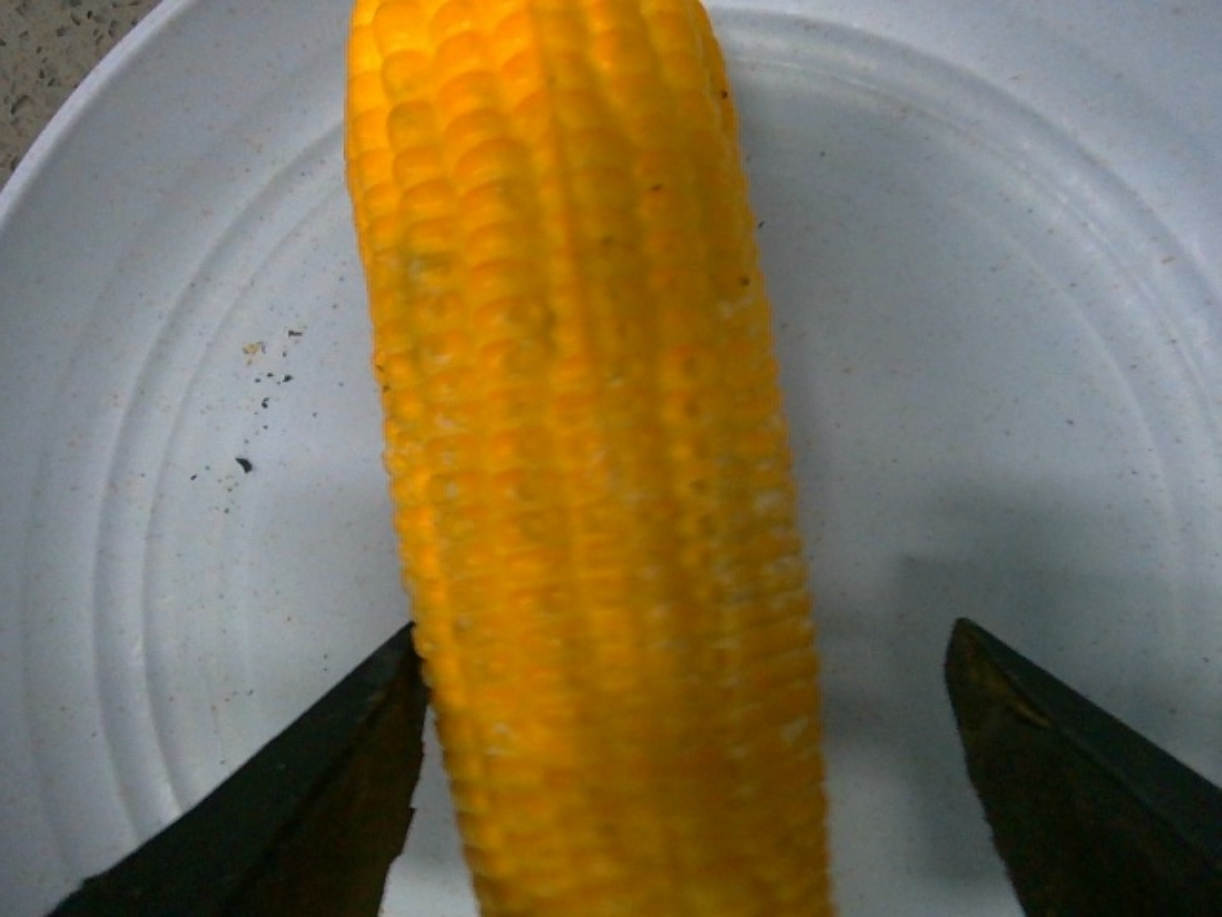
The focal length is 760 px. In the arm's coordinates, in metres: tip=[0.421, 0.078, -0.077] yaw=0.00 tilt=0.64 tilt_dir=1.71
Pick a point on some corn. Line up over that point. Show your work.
Corn: pixel (587, 453)
Spot straight below the gripper: (671, 638)
Error right in the picture ≈ -0.008 m
Error up in the picture ≈ 0.021 m
Picture right, in the arm's axes = (cos(yaw), sin(yaw)) = (cos(0.00), sin(0.00)) = (1.000, 0.000)
Picture up, in the arm's axes = (-sin(yaw), cos(yaw)) = (0.000, 1.000)
Move = error right × picture right + error up × picture up = -0.008 × (1.000, 0.000) + 0.021 × (0.000, 1.000) = (-0.008, 0.021) m
Target = tip + move = (0.421, 0.078) + (-0.008, 0.021) = (0.413, 0.099) m
Distance to move = √((-0.008)² + 0.021²) = 0.022 m
Lined up before moving (within 0.02 m)? 0.022 ≥ 0.02, so no
